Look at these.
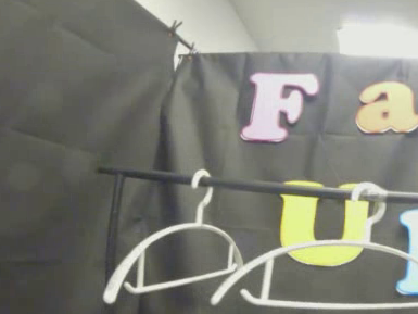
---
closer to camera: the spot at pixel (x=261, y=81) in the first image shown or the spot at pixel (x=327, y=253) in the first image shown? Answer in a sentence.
Looking at the spot at pixel (x=261, y=81) in the first image shown and the spot at pixel (x=327, y=253) in the first image shown, what sits nearer the lens is the spot at pixel (x=327, y=253) in the first image shown.

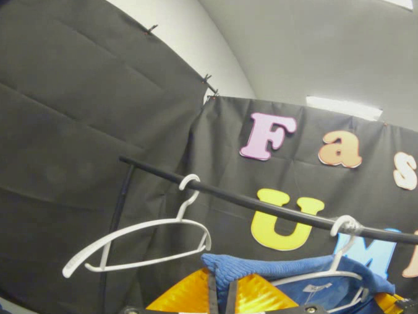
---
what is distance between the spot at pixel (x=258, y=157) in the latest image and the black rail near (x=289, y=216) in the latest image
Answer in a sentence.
The straight-line distance between the spot at pixel (x=258, y=157) in the latest image and the black rail near (x=289, y=216) in the latest image is 796mm.

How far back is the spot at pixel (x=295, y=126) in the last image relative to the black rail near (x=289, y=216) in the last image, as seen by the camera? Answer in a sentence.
Along the optical axis, the spot at pixel (x=295, y=126) in the last image is offset behind the black rail near (x=289, y=216) in the last image by 791mm.

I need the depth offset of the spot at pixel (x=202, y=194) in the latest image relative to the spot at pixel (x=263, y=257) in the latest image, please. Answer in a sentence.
Taking the spot at pixel (x=263, y=257) in the latest image as the reference, the spot at pixel (x=202, y=194) in the latest image is farther away by 233mm.

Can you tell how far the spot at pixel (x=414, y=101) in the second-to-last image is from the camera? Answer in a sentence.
The spot at pixel (x=414, y=101) in the second-to-last image lies at roughly 1126mm from the camera.

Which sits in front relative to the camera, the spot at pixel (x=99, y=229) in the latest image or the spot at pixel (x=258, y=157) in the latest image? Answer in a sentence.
Looking at the spot at pixel (x=99, y=229) in the latest image and the spot at pixel (x=258, y=157) in the latest image, what sits nearer the lens is the spot at pixel (x=99, y=229) in the latest image.

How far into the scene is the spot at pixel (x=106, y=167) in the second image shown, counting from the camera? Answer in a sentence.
Measured from the camera, the spot at pixel (x=106, y=167) in the second image shown is 854mm away.

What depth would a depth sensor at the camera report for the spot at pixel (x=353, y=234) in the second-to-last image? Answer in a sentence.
From the look of it, the spot at pixel (x=353, y=234) in the second-to-last image is 1045mm from the camera.

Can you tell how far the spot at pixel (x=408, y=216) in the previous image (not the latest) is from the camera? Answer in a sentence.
The distance from the camera to the spot at pixel (x=408, y=216) in the previous image (not the latest) is 979mm.

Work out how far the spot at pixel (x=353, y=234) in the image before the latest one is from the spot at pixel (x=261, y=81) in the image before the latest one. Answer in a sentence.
The distance from the spot at pixel (x=353, y=234) in the image before the latest one to the spot at pixel (x=261, y=81) in the image before the latest one is 770mm.

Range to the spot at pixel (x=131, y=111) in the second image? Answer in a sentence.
From the lens, the spot at pixel (x=131, y=111) in the second image is about 953mm away.

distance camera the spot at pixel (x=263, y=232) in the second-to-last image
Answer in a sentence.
The z-distance from the camera to the spot at pixel (x=263, y=232) in the second-to-last image is 1172mm.

